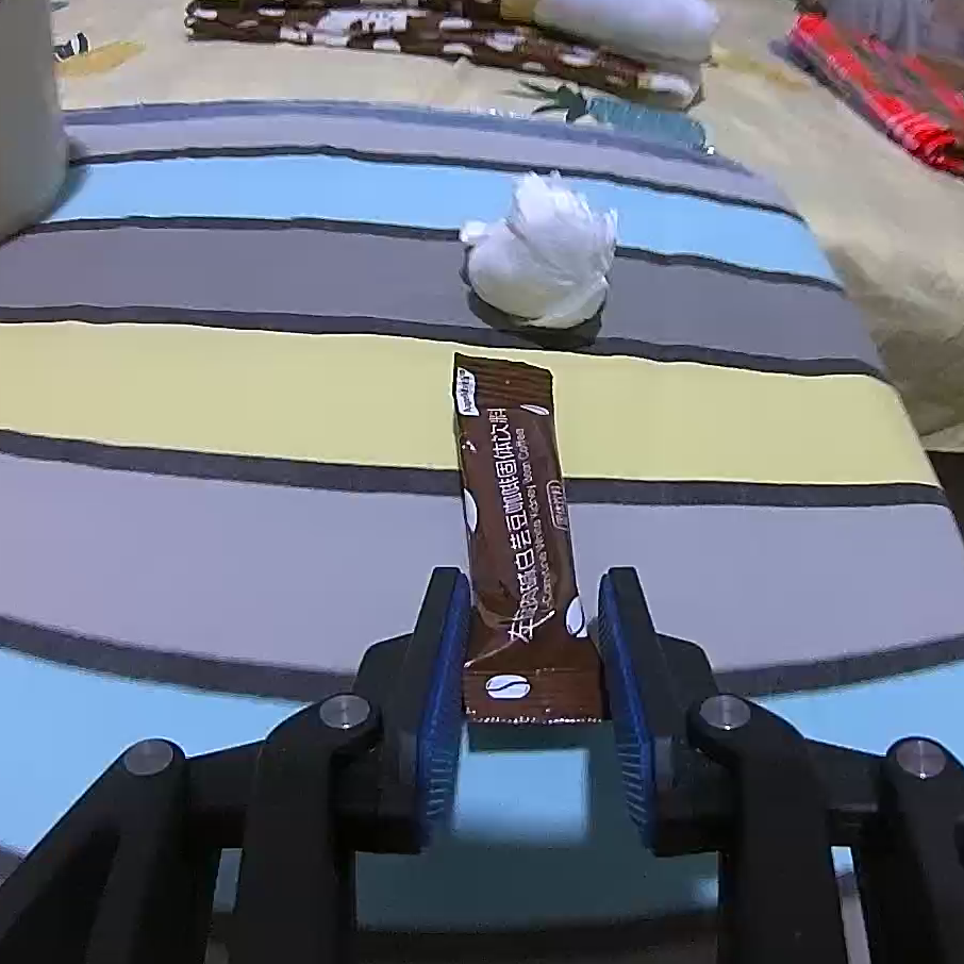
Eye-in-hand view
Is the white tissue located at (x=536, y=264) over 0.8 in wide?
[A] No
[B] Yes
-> B
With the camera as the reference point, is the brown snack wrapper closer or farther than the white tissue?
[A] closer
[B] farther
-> A
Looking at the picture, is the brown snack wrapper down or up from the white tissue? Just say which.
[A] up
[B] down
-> B
